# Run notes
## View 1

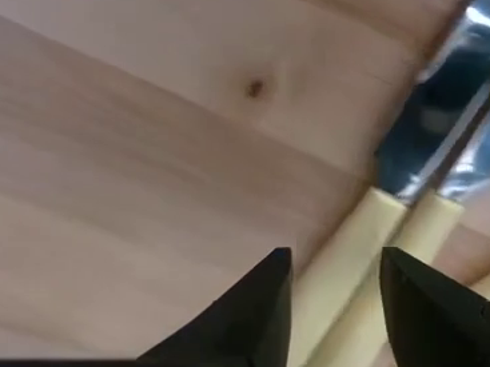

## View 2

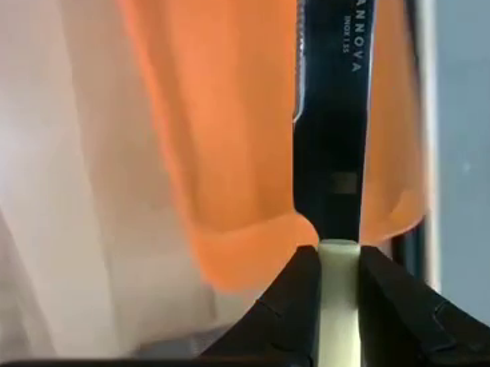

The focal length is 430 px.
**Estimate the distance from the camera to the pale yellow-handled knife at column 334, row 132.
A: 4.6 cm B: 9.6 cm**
B

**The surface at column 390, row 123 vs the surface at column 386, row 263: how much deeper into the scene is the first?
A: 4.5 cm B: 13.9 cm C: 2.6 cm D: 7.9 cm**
B

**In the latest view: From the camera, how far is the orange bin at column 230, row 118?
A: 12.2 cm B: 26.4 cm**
B

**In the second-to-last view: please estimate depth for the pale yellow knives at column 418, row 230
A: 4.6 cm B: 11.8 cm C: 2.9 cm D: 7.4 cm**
B

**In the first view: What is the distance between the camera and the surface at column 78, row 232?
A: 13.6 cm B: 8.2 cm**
A

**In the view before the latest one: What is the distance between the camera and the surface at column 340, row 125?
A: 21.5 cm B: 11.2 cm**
B

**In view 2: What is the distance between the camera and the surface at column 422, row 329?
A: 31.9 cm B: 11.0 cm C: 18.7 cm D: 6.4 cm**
D

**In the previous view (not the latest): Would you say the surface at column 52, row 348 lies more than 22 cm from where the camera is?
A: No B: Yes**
A

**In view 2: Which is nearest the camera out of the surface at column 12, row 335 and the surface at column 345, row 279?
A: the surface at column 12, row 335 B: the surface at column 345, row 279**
B

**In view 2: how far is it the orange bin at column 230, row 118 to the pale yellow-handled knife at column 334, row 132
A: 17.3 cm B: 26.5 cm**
A

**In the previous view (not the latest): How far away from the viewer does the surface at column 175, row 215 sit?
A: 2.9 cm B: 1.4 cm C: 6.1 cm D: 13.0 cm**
D

